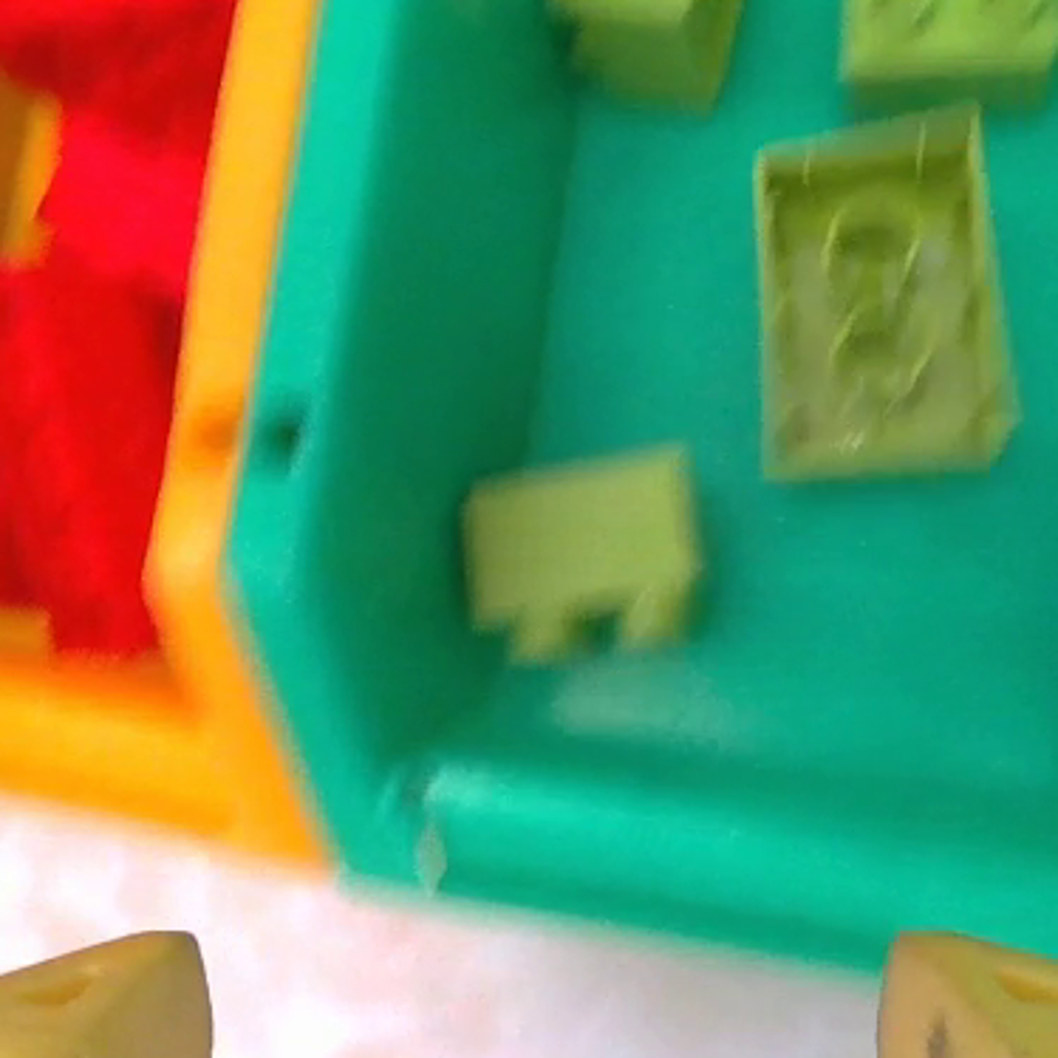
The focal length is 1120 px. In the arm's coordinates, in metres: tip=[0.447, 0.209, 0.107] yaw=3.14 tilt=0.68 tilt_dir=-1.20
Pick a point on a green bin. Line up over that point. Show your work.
Green bin: pixel (765, 844)
Spot straight below the gripper: (655, 915)
Error right in the image ~ 0.014 m
Error up in the image ~ 0.009 m
Image right, in the arm's axes = (cos(yaw), sin(yaw)) = (cos(3.14), sin(3.14)) = (-1.000, 0.002)
Image up, in the arm's axes = (-sin(yaw), cos(yaw)) = (-0.002, -1.000)
Move = error right * image right + error up * image up = 0.014 * (-1.000, 0.002) + 0.009 * (-0.002, -1.000) = (-0.014, -0.009) m
Target = tip + move = (0.447, 0.209) + (-0.014, -0.009) = (0.433, 0.200) m
Length of the move = sqrt((-0.014)**2 + (-0.009)**2) = 0.017 m
Lined up before the move (within 0.02 m)? 0.017 < 0.02, so yes
